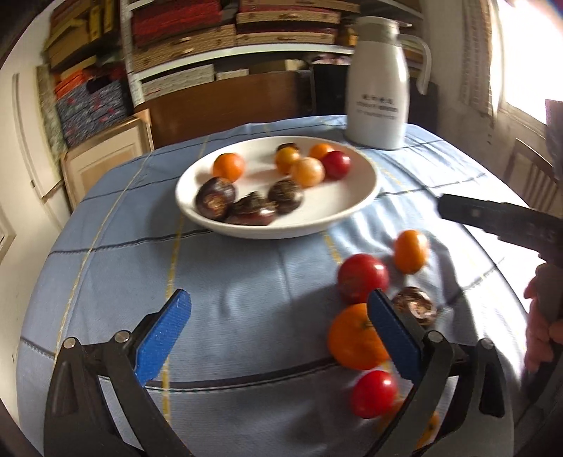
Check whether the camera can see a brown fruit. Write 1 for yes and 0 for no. 1
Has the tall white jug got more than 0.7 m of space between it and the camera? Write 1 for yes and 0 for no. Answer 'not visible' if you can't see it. 0
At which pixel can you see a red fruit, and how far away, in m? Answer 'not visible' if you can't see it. [362, 277], 0.139 m
